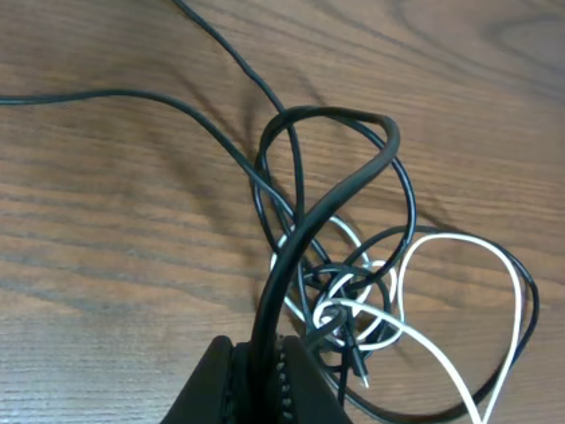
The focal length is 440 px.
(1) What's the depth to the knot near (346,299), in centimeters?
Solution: 28.3 cm.
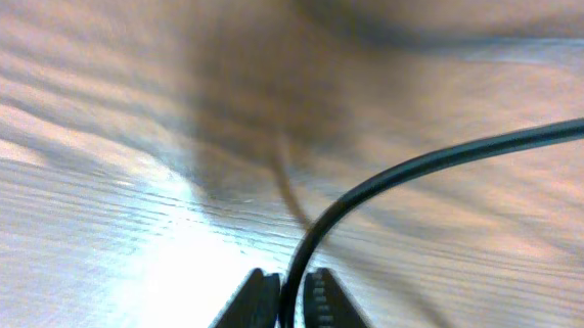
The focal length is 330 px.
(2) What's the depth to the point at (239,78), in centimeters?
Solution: 12.5 cm.
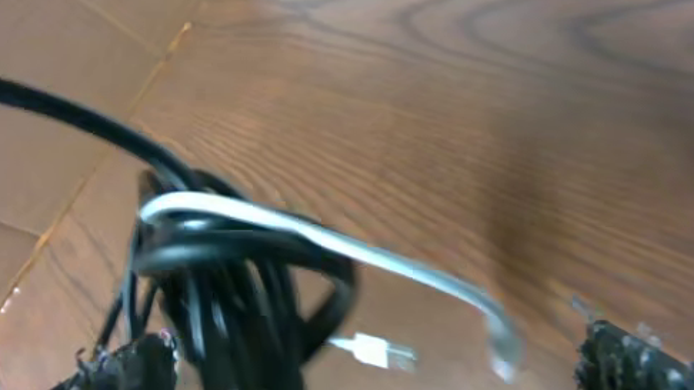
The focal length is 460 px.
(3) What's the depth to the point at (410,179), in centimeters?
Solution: 41.6 cm.
